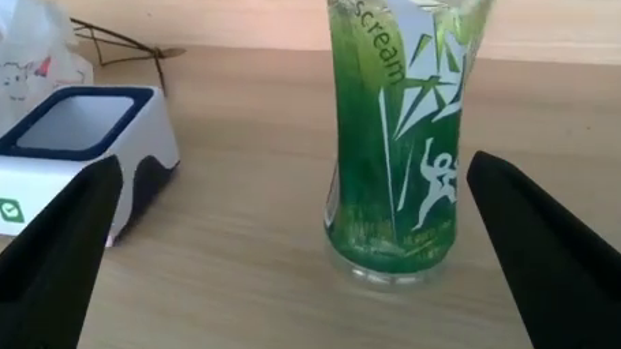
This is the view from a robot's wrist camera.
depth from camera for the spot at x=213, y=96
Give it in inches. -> Approximately 18.2 inches.
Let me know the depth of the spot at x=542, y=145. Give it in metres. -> Roughly 0.352 metres from the viewpoint.
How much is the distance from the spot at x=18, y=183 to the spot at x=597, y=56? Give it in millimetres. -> ~543 millimetres
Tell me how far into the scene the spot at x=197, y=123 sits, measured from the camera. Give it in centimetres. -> Close to 41.1 centimetres.
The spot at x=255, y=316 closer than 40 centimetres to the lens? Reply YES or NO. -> YES.
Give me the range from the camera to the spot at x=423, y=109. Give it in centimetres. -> 17.9 centimetres.
